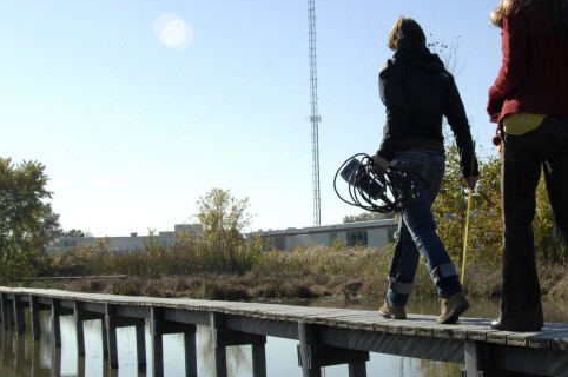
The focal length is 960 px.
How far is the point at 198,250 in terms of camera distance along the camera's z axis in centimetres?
3293

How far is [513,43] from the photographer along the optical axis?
4402 millimetres

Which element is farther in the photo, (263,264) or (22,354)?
(263,264)

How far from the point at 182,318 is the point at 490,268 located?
1334 cm

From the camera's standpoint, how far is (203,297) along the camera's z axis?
79.7 ft

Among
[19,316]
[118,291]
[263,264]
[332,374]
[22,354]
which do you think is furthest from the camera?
[263,264]

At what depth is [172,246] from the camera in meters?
33.0

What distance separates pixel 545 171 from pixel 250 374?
7.61 m

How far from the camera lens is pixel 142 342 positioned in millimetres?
12251

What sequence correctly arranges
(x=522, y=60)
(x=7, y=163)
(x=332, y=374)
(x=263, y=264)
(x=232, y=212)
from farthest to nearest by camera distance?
(x=7, y=163) > (x=232, y=212) > (x=263, y=264) > (x=332, y=374) > (x=522, y=60)

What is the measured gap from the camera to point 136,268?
31554 millimetres

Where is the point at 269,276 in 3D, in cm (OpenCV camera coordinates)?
(-43, 268, 2962)

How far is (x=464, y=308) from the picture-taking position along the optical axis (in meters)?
5.61

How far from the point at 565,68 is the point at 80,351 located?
10783 millimetres

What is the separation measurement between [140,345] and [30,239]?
35.9m

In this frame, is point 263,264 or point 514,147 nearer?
point 514,147

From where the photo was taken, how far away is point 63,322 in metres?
25.6

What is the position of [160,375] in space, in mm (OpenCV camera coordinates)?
(-1338, 2046, 10762)

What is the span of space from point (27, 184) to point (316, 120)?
50.7 feet

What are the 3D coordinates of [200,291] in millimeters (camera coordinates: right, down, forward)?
(-2092, 2620, 24860)

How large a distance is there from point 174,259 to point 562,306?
1709cm

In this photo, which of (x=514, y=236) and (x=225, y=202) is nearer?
(x=514, y=236)

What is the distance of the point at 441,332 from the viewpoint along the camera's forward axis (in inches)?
206
